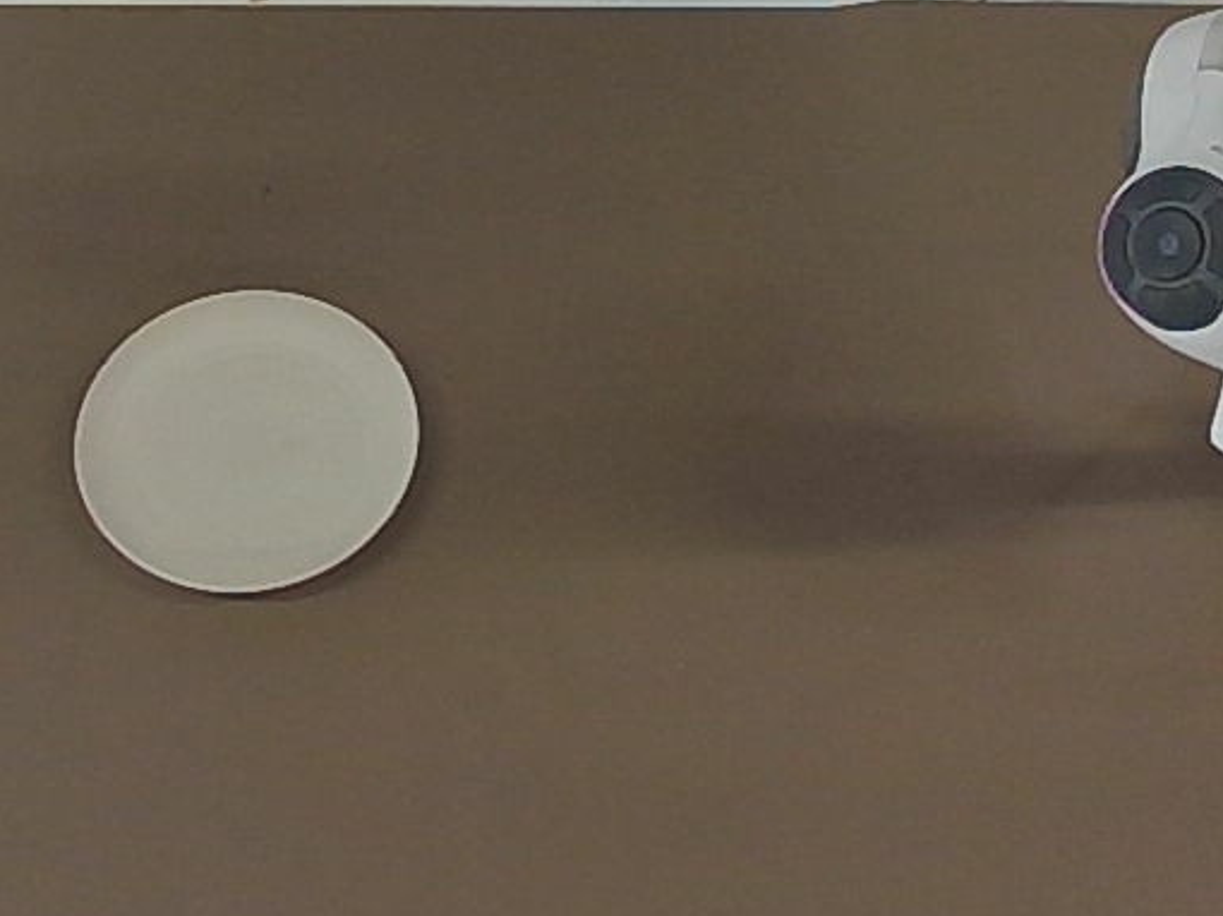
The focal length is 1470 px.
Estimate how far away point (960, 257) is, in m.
1.099
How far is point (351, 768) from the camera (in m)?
0.875
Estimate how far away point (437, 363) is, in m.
1.039
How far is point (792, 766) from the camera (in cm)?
88.0
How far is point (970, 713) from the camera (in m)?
0.900
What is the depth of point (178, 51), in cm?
121.4
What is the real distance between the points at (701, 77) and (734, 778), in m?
0.572
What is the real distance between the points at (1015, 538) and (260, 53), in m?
0.684
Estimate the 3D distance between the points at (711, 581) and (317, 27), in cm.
57.2
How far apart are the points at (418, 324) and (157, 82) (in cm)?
31.8
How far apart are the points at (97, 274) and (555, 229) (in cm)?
34.1
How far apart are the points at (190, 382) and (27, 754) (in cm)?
26.5
